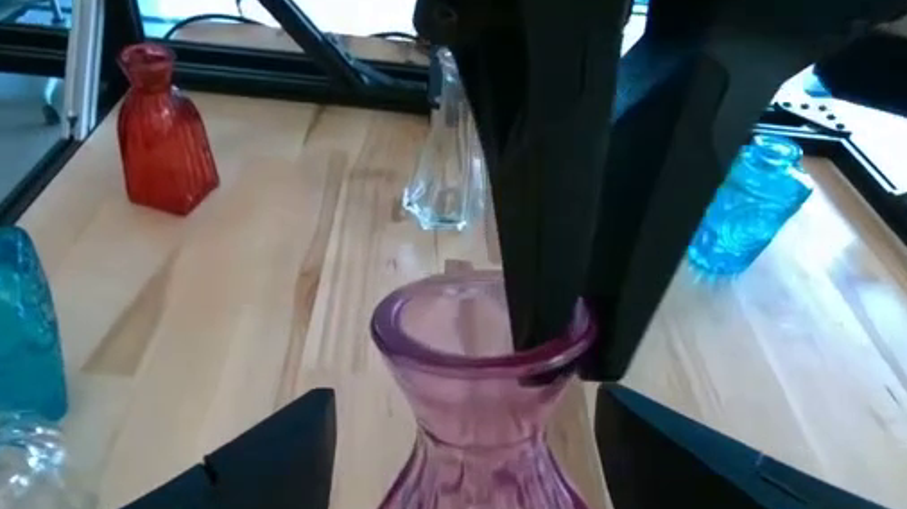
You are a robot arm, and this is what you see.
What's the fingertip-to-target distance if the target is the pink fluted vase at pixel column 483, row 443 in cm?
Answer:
1.5 centimeters
